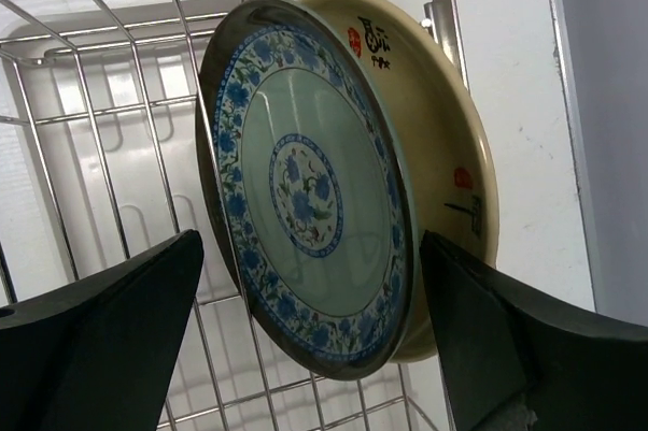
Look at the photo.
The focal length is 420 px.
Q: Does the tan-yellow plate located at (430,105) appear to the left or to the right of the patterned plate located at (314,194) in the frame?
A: Right.
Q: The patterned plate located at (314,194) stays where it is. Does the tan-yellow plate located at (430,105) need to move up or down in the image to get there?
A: Down.
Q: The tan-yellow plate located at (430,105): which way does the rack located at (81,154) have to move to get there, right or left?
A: Right.
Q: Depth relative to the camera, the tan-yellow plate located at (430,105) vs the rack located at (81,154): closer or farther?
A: Closer.
